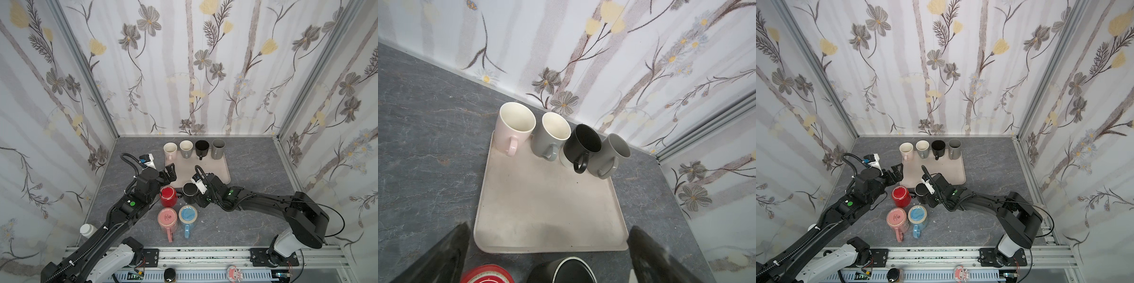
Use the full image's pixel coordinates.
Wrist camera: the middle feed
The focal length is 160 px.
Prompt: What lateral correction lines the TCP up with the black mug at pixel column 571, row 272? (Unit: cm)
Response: In the left-right direction, the black mug at pixel column 571, row 272 is displaced from the claw by 3.5cm right.

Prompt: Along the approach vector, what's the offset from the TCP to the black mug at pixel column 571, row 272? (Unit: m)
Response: In the pointing direction, the distance still to close between the jaws and the black mug at pixel column 571, row 272 is 0.061m.

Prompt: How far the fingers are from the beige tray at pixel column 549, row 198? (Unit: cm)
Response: From the end effector fingertips to the beige tray at pixel column 549, row 198 it is 29.0cm.

